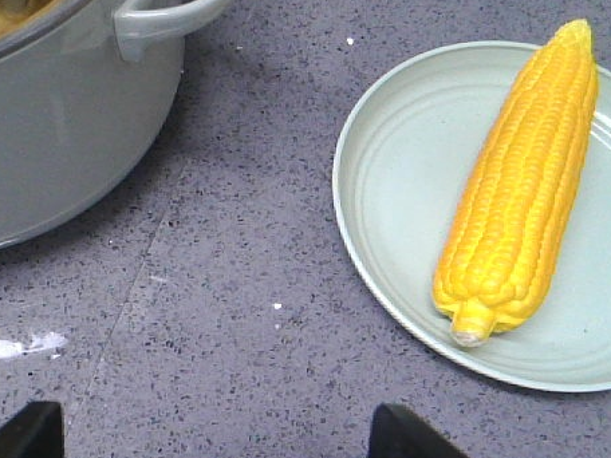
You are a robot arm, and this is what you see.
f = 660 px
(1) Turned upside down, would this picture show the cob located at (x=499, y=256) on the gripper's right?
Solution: no
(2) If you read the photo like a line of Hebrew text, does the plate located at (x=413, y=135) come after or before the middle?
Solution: before
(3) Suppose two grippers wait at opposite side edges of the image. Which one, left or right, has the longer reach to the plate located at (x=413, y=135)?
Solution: left
